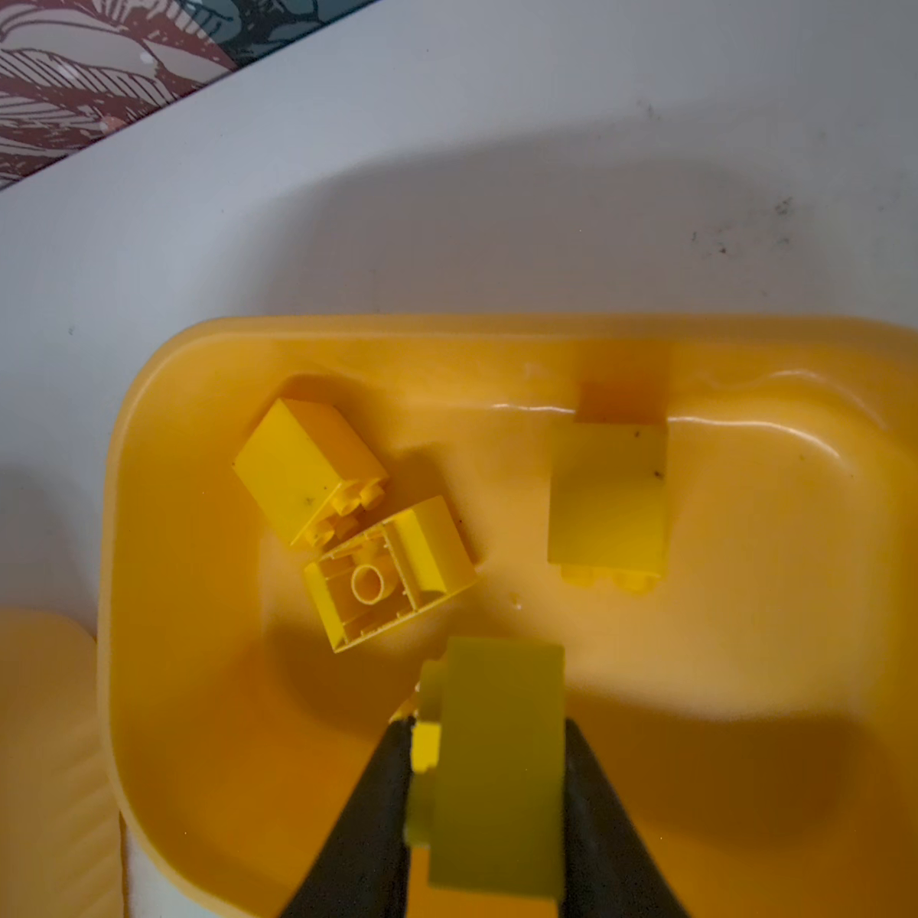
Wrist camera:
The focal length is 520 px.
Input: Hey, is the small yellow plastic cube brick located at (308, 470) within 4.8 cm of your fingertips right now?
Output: No.
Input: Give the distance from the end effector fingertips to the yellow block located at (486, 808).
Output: 2.0 cm.
